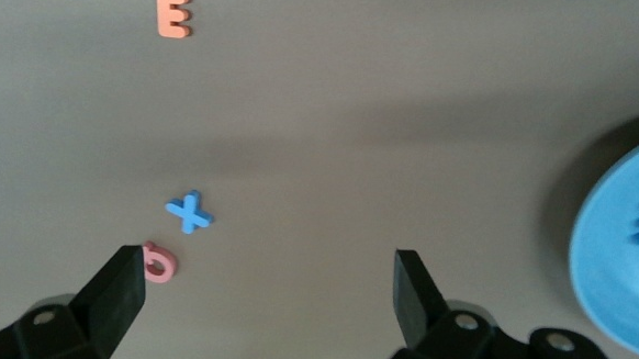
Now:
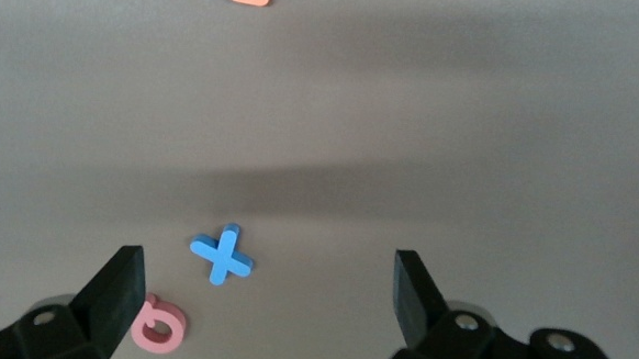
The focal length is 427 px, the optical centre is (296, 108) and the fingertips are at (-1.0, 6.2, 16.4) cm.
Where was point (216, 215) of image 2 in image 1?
[180, 184]
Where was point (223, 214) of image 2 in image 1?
[185, 183]
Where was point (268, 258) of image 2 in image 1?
[225, 213]
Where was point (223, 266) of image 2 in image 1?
[190, 220]
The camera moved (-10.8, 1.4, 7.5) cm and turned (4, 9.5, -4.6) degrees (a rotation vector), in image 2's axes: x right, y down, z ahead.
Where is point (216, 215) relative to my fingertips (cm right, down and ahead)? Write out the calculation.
Match in image 1: (180, 184)
Lens distortion: small
With the camera's turn undone = (180, 184) rotated by (-4, -9.5, 4.6) degrees = (90, 208)
Disparity in x = 90 - 216 = -126 px
Pixels from centre = 90 - 296 = -206 px
Depth = (focal length * move right - pixels from centre * move ahead) / disparity = (427 * (-10.8) - (-206) * 7.5) / (-126) = (-4611.6 - (-1545)) / (-126) = -3066.6 / (-126) = 24.3 cm
Right of the camera = (x - centre x) * depth / focal length = (216 - 296) * 24.3 / 427 = -4.6 cm
Down from the camera = (y - centre y) * depth / focal length = (215 - 108) * 24.3 / 427 = 6.1 cm
From the fingertips = (right, down, depth) - fingertips = (-4.6, 6.1, 24.3) - (-1.0, 6.2, 16.4) = (-3.6, -0.1, 7.9) cm
If I closed now, would that point be between the fingertips? no
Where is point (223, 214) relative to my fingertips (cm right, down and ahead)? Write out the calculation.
Match in image 1: (185, 183)
Lens distortion: small
With the camera's turn undone = (185, 183) rotated by (-4, -9.5, 4.6) degrees = (95, 207)
Disparity in x = 95 - 223 = -128 px
Pixels from centre = 95 - 296 = -201 px
Depth = (focal length * move right - pixels from centre * move ahead) / disparity = (427 * (-10.8) - (-201) * 7.5) / (-128) = (-4611.6 - (-1507.5)) / (-128) = -3104.1 / (-128) = 24.3 cm
Right of the camera = (x - centre x) * depth / focal length = (223 - 296) * 24.3 / 427 = -4.2 cm
Down from the camera = (y - centre y) * depth / focal length = (214 - 108) * 24.3 / 427 = 6.0 cm
From the fingertips = (right, down, depth) - fingertips = (-4.2, 6.0, 24.3) - (-1.0, 6.2, 16.4) = (-3.2, -0.2, 7.9) cm
If I closed now, would that point be between the fingertips? no
